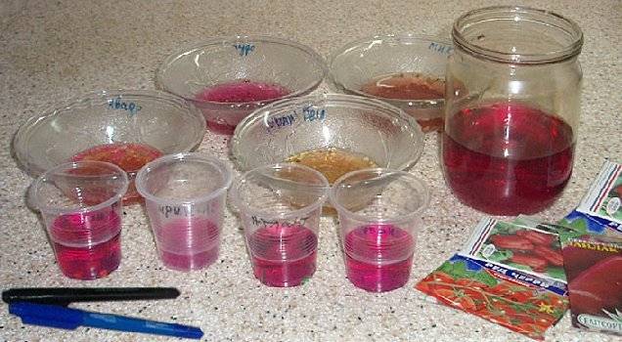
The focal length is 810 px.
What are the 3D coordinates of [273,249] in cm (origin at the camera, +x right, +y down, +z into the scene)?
(-4, 8, 83)

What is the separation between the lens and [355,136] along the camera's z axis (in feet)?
3.48

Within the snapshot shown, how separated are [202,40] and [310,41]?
0.63ft

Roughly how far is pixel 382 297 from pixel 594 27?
81cm

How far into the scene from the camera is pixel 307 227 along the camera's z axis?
83 cm

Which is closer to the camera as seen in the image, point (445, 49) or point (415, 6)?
point (445, 49)

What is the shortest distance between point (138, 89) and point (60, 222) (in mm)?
390

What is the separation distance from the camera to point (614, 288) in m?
0.79

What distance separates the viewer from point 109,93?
3.65 feet

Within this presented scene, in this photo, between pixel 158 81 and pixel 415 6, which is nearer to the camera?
pixel 158 81

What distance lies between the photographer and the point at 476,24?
0.98 metres

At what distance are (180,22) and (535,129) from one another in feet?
2.40

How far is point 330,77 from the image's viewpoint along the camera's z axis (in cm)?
115

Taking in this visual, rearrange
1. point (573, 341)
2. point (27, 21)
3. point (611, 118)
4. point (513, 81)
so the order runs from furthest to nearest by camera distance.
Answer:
point (27, 21) → point (611, 118) → point (513, 81) → point (573, 341)

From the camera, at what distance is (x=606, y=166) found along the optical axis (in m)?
1.01

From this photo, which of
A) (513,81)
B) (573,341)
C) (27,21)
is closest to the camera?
(573,341)

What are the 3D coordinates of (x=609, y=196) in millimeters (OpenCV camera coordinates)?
(348, 30, 946)

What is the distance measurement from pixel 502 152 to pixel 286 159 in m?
0.27

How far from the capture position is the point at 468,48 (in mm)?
883

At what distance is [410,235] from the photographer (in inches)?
32.1

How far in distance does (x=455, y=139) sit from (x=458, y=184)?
0.05 meters

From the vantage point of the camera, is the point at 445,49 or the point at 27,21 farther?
the point at 27,21

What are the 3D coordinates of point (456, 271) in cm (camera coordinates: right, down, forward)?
(15, 10, 84)
